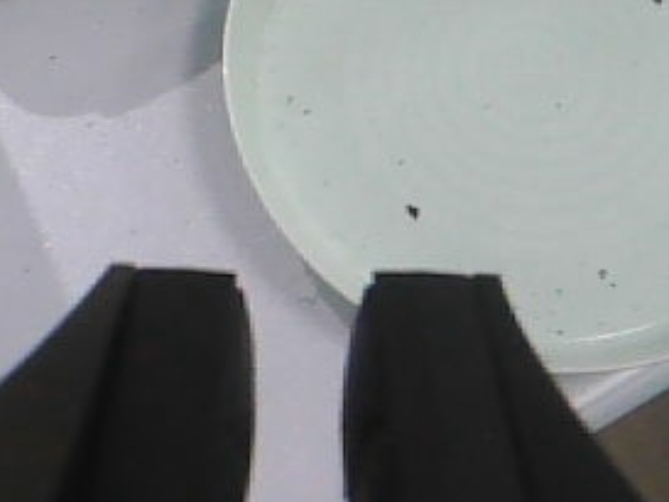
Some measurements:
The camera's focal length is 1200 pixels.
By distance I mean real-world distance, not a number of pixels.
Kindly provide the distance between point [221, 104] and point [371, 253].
about 67 millimetres
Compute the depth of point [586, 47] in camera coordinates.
about 361 millimetres
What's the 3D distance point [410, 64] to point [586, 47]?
about 54 millimetres
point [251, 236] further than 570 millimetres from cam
no
